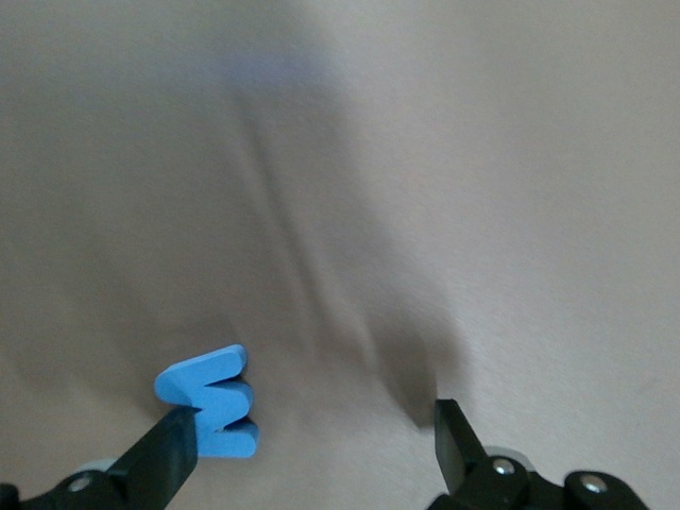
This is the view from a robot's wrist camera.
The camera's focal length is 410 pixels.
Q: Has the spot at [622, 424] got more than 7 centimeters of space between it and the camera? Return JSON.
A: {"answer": true}
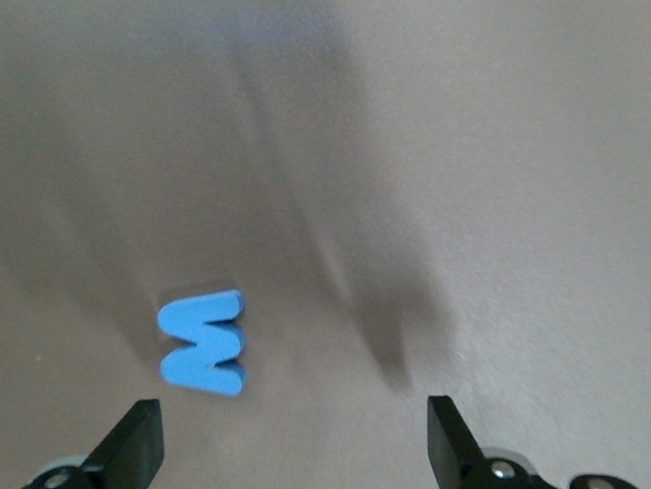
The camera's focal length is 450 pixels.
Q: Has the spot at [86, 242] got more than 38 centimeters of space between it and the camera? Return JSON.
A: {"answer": false}
